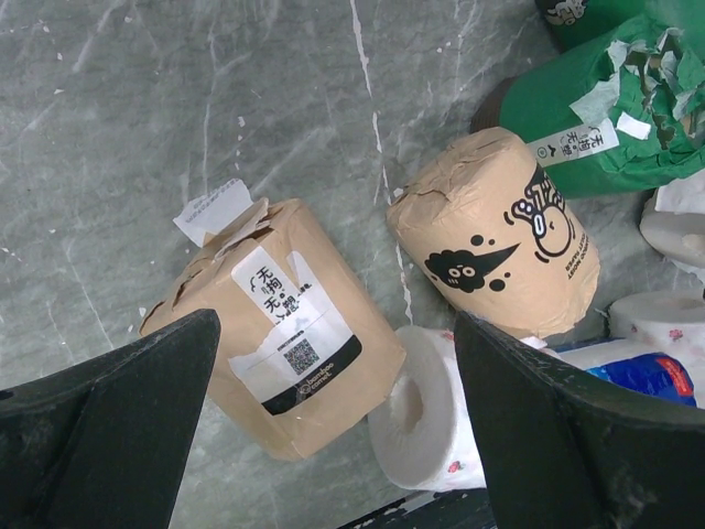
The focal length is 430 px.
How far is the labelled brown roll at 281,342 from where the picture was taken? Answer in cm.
Its depth is about 22 centimeters.
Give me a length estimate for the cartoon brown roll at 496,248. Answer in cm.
It comes to about 15 centimeters.
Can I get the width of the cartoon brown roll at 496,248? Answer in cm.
I'd put it at 10 centimeters.
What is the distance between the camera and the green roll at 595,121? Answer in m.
0.26 meters.
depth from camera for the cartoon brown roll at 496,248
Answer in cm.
The camera is 27 centimeters from the cartoon brown roll at 496,248.
